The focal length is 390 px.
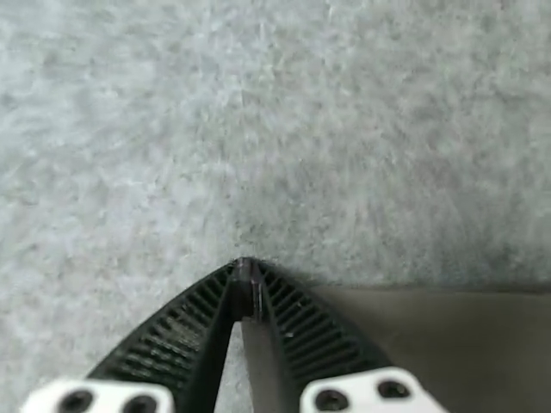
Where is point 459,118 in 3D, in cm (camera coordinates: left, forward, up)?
(-5.3, 10.9, 2.3)

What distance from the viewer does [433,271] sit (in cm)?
11.8

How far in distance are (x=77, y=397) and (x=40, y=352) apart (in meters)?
0.07

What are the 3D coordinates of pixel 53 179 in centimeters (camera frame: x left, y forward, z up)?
(6.1, 11.2, 0.7)

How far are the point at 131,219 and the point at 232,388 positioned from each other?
0.06 metres

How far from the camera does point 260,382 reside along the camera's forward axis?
0.12 metres

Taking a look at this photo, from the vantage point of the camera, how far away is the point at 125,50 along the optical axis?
10.5 cm

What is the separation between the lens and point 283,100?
10.8cm

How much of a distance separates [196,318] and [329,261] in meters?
0.04

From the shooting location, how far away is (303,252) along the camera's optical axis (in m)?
0.12

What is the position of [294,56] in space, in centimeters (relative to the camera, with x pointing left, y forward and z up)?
(-0.8, 10.6, 3.9)

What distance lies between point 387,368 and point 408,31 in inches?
3.30

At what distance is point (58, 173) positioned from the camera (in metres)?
0.11

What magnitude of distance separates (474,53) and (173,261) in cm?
10.2

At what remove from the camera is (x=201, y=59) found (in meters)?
0.11

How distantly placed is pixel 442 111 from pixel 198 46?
0.226 ft

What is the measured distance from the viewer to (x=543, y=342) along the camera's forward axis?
0.388 ft

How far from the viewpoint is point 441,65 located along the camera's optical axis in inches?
4.17
